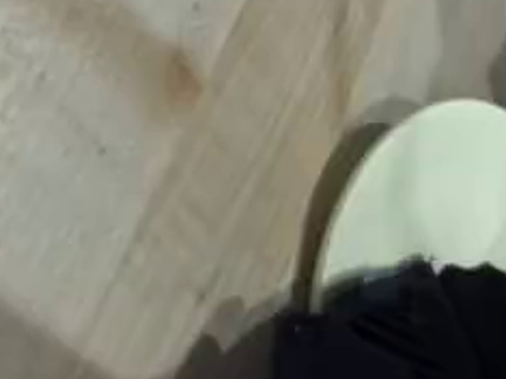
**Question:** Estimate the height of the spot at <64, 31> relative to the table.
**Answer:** approx. 0 centimetres

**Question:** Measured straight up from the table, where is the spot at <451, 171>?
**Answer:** approx. 3 centimetres

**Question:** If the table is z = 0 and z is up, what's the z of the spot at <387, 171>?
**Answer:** approx. 2 centimetres

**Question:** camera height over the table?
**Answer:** approx. 10 centimetres

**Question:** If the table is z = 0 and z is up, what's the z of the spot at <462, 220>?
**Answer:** approx. 3 centimetres

